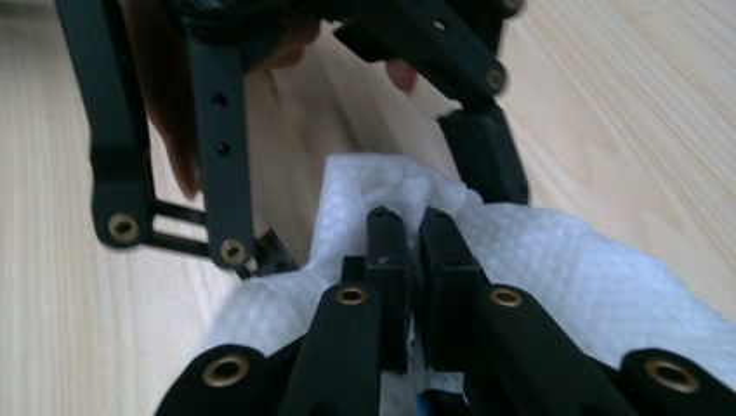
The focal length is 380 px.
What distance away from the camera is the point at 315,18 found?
10.9cm

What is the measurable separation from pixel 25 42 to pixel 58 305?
136 millimetres

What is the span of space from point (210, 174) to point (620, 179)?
0.516ft

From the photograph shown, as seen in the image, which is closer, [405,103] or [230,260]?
[230,260]

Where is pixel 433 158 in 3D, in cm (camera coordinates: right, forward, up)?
(2.7, 15.7, 2.0)

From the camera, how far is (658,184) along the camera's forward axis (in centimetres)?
15.5

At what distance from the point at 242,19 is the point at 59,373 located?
119 mm

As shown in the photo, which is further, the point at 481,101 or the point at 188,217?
the point at 481,101

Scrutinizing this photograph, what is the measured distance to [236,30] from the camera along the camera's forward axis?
0.262 feet

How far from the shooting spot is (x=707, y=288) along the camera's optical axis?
13.5 cm

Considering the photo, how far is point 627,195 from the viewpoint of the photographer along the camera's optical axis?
0.499 feet

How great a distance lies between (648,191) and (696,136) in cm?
4.3

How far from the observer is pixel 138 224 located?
78mm

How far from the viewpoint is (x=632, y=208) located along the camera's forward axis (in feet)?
0.490

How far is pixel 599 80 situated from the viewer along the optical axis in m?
0.181

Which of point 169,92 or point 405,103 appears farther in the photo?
point 405,103

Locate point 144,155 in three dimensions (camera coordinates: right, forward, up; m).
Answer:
(-0.048, 0.081, 0.011)
